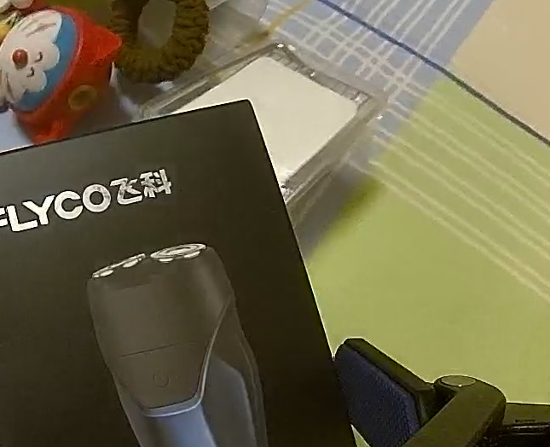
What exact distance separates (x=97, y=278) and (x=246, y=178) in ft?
0.123

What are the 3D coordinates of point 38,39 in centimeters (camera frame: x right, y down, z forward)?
(-8.1, -6.5, 20.6)

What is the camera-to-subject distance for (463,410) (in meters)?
0.088

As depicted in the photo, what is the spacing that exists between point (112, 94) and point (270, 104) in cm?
7.1

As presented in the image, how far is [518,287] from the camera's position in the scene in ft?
0.818

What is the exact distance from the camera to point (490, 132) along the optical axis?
283 mm

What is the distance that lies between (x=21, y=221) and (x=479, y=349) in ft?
0.588

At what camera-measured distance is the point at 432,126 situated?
0.914 ft

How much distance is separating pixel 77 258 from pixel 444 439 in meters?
0.076

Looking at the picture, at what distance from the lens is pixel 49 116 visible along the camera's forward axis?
0.218 m

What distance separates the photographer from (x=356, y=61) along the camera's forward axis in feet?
0.945

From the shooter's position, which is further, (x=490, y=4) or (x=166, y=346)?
(x=490, y=4)

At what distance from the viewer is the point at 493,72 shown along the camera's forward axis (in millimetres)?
301

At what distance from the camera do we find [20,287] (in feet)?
0.379

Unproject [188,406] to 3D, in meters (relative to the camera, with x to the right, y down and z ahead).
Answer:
(-0.016, 0.035, 0.117)

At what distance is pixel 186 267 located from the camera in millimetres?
119

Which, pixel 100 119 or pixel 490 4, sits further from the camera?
pixel 490 4

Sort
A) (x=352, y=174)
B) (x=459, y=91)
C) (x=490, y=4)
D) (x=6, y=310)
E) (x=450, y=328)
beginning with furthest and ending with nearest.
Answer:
1. (x=490, y=4)
2. (x=459, y=91)
3. (x=352, y=174)
4. (x=450, y=328)
5. (x=6, y=310)

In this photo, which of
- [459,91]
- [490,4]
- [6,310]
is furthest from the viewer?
[490,4]

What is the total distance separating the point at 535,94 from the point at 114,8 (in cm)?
20.7

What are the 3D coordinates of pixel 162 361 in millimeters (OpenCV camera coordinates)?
(-21, 26, 117)

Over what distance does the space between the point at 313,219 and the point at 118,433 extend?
5.71 inches

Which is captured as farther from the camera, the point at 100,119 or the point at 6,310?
the point at 100,119
